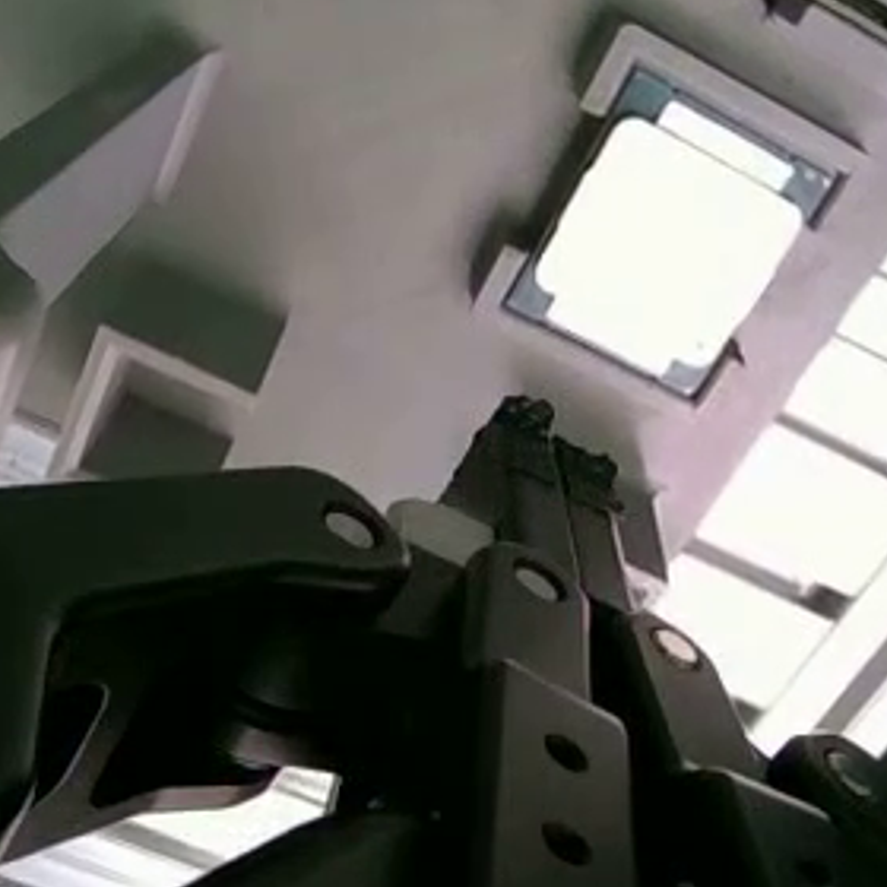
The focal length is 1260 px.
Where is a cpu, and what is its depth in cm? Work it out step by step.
Position in the image: (663, 239)
Opposite edges: (609, 356), (734, 121)
Size in pixels = √((734 − 609)² + (356 − 121)²) = 266 px
Real size ≈ 5.2 cm
Depth = focal length × real size ÷ size in pixels = 1260 × 5.2 ÷ 266 = 24.6 cm
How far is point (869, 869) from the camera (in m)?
0.11
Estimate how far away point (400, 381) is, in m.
0.28
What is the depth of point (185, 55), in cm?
24.4
